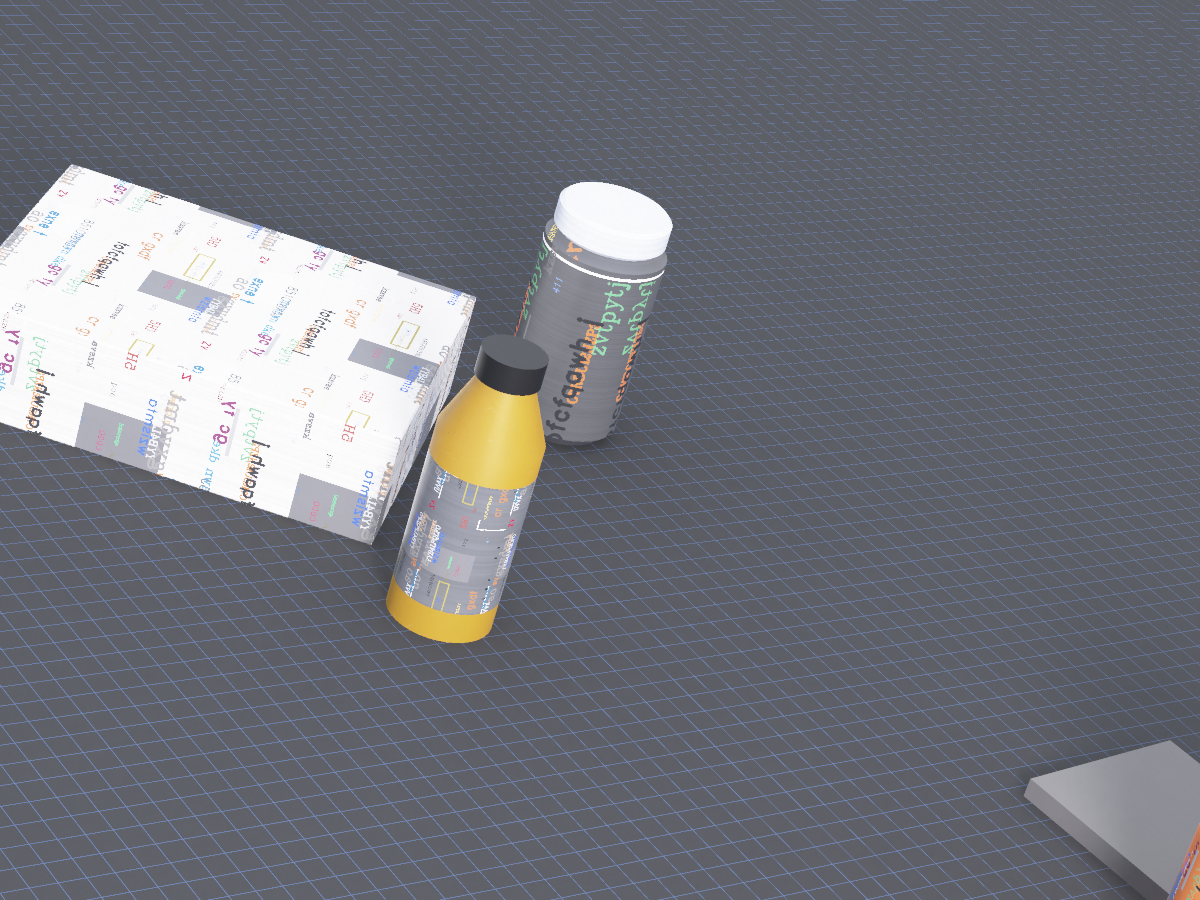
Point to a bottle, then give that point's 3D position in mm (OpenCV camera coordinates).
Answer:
(472, 497), at (-55, 20, 1513)

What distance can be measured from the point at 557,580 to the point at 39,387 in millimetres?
253

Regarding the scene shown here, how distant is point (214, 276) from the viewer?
1.668m

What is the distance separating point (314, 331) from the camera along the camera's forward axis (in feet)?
5.402

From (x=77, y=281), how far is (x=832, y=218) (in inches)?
23.37

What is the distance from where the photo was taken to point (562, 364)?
5.612 ft

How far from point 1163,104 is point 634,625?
3.082 feet

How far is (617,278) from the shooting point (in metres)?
1.688

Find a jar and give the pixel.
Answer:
(592, 304)

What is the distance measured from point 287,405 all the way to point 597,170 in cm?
50.8

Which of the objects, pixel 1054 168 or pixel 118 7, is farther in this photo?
pixel 1054 168

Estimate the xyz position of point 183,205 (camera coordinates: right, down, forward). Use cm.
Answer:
(-20.5, -12.0, 172.6)

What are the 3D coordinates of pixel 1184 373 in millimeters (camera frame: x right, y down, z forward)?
(337, -44, 2020)

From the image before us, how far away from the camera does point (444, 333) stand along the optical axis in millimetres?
1681

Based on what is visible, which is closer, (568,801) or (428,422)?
(568,801)

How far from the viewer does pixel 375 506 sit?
1593 mm

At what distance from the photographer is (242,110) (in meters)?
1.984

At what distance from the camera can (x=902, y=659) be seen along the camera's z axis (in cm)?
164.4

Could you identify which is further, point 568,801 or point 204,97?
point 204,97
